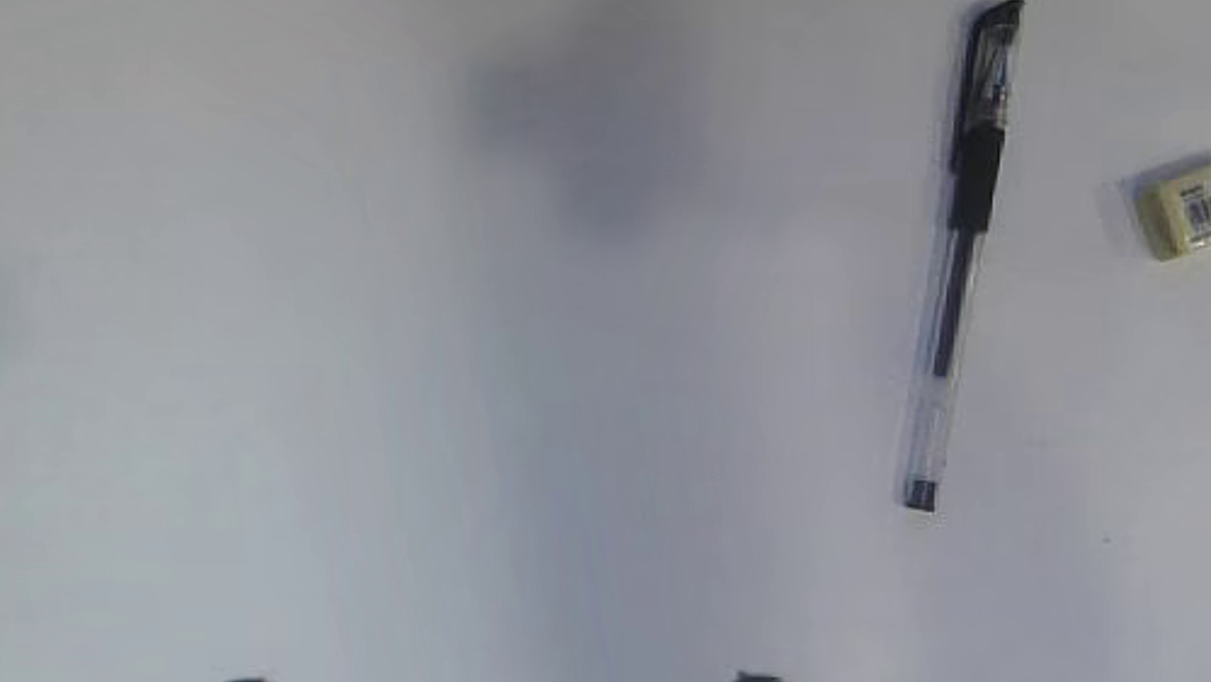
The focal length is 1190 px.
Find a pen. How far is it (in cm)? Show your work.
Pixel: (996, 30)
Edges: (923, 511), (998, 7)
Span in pixels = √((998 - 923)² + (511 - 7)²) = 510 px
Actual span ≈ 14.9 cm
Depth = focal length · actual span / span in pixels = 1190 · 14.9 / 510 = 34.8 cm
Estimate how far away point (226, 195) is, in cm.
33.4
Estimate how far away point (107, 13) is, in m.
0.329
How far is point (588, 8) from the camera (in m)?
0.344
